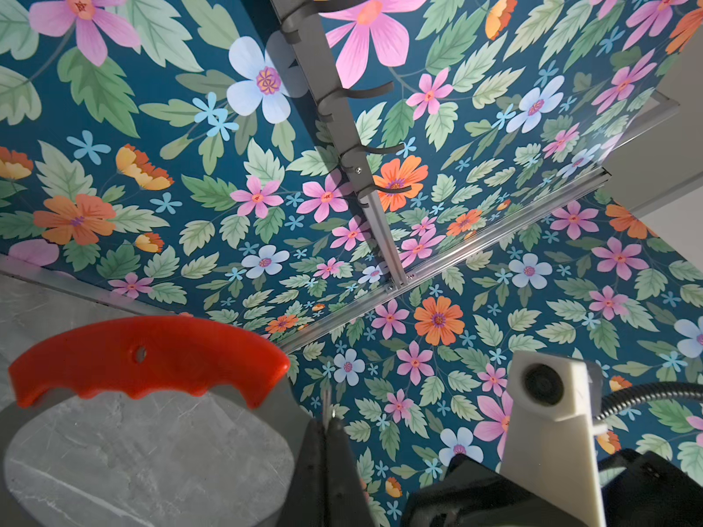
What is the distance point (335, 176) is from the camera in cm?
44.7

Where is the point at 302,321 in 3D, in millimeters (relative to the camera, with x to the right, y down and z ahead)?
(-138, 148, 785)

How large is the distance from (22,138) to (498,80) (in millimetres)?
545

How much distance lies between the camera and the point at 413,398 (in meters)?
0.720

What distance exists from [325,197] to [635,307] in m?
0.694

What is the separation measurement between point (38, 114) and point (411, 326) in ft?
2.460

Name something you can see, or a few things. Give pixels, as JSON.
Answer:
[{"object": "red grip", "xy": [152, 356]}]

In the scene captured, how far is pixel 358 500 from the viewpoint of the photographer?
63 mm

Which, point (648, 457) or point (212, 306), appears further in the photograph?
point (212, 306)

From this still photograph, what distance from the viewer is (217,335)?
0.354ft

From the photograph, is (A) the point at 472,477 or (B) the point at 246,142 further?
(B) the point at 246,142

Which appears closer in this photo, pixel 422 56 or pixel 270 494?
pixel 422 56

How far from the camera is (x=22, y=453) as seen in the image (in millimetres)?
239

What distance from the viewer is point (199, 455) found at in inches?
16.40

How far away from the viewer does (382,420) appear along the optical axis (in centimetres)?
72.1

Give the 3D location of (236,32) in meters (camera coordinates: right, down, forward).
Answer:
(-0.106, -0.197, 0.263)

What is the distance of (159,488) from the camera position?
1.116 ft
